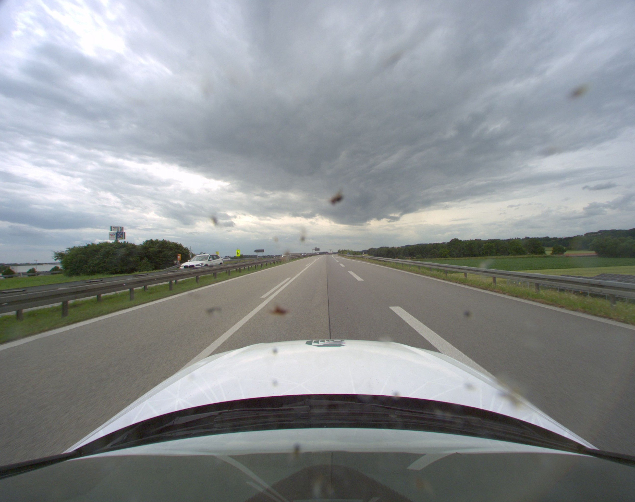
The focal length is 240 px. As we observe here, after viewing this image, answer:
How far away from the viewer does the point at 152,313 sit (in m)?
6.10

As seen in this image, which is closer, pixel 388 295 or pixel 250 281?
pixel 388 295

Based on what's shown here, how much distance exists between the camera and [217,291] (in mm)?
9499

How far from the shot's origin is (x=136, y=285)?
768 centimetres

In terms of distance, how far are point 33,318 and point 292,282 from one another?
841 centimetres

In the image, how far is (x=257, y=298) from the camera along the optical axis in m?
7.93

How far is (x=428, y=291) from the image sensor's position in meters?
8.71

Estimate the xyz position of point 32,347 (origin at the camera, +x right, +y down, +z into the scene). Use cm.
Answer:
(-479, 160, 394)

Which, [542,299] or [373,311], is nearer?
[373,311]

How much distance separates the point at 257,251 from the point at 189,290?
68.8 metres

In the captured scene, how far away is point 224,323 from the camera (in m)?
5.16

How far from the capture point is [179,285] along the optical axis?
36.5 feet

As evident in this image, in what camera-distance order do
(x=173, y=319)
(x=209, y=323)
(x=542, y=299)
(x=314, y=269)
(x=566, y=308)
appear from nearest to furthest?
1. (x=209, y=323)
2. (x=173, y=319)
3. (x=566, y=308)
4. (x=542, y=299)
5. (x=314, y=269)

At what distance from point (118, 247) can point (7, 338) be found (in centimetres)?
4324

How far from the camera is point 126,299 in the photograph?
833cm

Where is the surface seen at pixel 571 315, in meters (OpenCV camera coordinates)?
(5.53, 1.45, 5.27)

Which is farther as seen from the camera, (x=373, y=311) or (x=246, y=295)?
(x=246, y=295)

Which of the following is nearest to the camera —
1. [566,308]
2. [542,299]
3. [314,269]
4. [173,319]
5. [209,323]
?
[209,323]

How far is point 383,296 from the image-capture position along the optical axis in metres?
7.79

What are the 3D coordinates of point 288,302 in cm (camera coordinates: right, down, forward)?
(-103, 157, 722)

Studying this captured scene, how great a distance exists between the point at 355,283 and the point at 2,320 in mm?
10841

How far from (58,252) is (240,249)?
37.3m

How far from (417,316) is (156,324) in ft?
18.9
